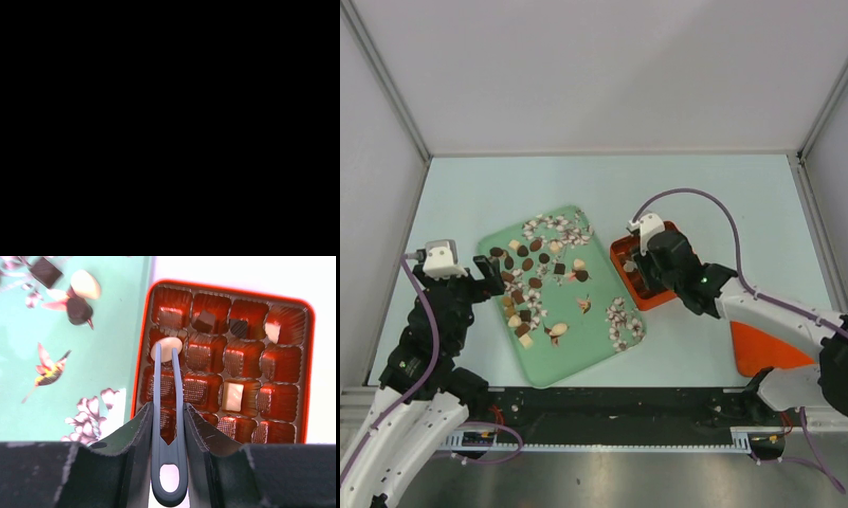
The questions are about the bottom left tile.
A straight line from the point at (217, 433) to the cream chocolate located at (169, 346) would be 15.1 centimeters long.
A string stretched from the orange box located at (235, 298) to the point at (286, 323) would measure 6.5 centimeters.
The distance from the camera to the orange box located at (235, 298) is 22.2 centimeters.
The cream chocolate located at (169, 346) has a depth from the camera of 22.6 centimeters.
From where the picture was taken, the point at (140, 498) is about 7.9 centimeters away.
